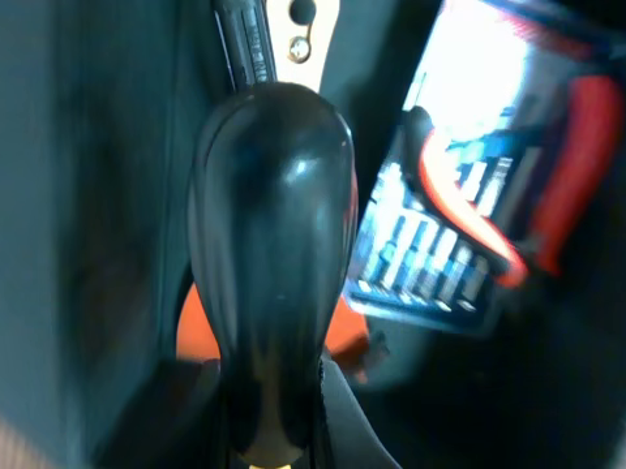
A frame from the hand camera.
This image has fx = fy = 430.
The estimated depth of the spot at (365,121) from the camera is 18.3 centimetres.
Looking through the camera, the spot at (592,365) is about 16.3 centimetres away.
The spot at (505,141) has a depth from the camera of 18.0 centimetres.
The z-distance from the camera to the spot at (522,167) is 18.3 centimetres.
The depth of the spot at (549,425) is 17.8 centimetres.
